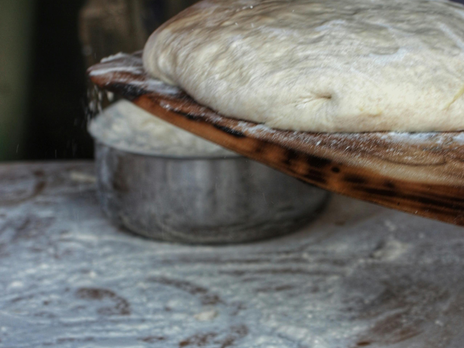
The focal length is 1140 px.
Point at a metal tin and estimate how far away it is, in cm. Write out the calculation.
Pixel: (202, 196)
Edges: (97, 187), (321, 208)
Span in pixels = √((321 − 97)² + (208 − 187)²) = 225 px
Real span ≈ 18.5 cm
Distance = focal length × real span ÷ span in pixels = 1140 × 18.5 ÷ 225 = 93.7 cm
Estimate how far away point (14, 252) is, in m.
0.960
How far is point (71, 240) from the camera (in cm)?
98.1
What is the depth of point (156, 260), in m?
0.946
